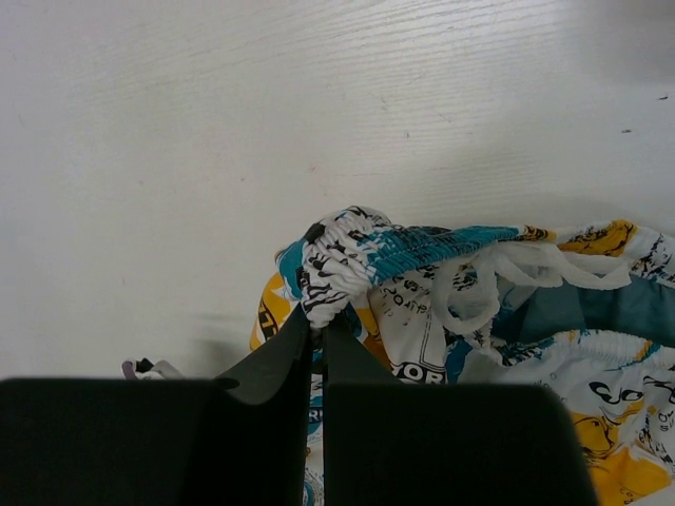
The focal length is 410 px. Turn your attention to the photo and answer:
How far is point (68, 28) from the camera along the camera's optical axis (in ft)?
1.161

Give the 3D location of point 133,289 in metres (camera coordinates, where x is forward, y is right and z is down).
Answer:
(0.438, -0.218, 0.032)

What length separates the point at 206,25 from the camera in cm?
30.4

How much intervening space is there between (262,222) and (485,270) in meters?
0.211

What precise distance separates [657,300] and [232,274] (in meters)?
0.313

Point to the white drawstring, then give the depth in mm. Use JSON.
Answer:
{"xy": [475, 300], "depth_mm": 184}

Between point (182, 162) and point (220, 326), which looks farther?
point (220, 326)

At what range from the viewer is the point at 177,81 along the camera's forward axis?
0.330 meters

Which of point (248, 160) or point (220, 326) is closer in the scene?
point (248, 160)

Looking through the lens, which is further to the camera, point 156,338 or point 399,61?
point 156,338

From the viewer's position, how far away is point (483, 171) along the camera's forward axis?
266mm

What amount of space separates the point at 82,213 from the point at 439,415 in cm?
48.6

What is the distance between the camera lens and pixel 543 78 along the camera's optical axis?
23.6 cm

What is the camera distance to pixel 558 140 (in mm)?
244

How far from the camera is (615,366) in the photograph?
0.228m

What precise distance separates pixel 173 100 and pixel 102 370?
1.190ft

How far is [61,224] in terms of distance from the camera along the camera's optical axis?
44.7 centimetres

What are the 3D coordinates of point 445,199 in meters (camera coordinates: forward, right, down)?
(0.281, 0.073, -0.041)

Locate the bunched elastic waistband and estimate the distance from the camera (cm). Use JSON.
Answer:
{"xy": [348, 263], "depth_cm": 12.5}
